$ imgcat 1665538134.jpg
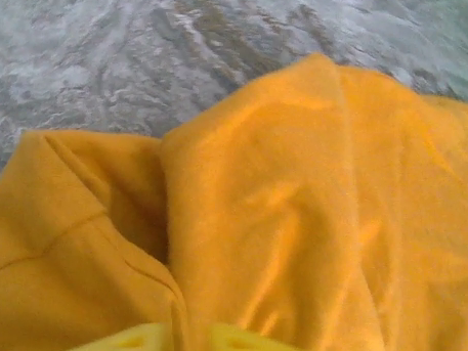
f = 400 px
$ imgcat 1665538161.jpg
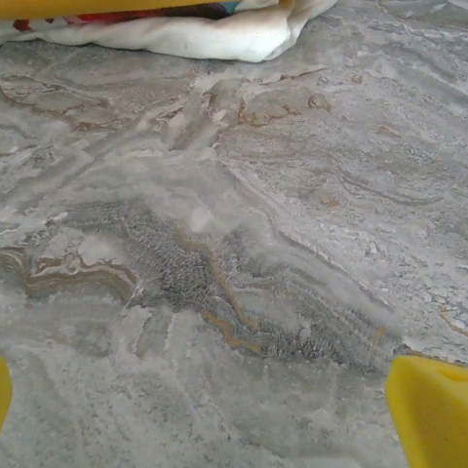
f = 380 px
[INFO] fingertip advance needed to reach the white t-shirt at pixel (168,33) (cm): 21.2
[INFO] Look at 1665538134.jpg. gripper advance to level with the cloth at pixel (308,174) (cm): 5.2
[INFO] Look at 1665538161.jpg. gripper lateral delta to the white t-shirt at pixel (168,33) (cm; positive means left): +1.9
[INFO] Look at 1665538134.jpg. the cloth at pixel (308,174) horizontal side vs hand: right
